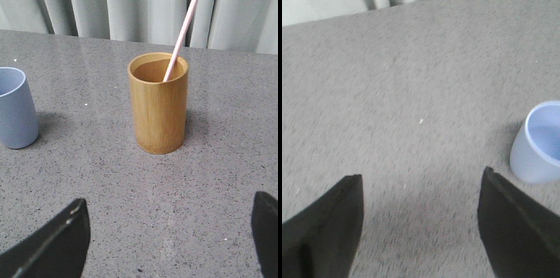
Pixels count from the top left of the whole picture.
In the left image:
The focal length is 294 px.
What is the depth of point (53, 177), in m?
0.416
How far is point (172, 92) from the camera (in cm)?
37.3
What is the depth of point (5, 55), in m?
0.666
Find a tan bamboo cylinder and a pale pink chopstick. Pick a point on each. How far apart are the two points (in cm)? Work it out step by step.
Tan bamboo cylinder: at (157, 102), depth ≈ 37.7 cm
Pale pink chopstick: at (181, 36), depth ≈ 40.1 cm
Difference in the image plane ≈ 9.7 cm
Depth difference = 40.1 − 37.7 = 2.4 cm
Straight-line distance = √(difference in the image plane² + depth difference²) = √(9.7² + 2.4²) = 10.0 cm
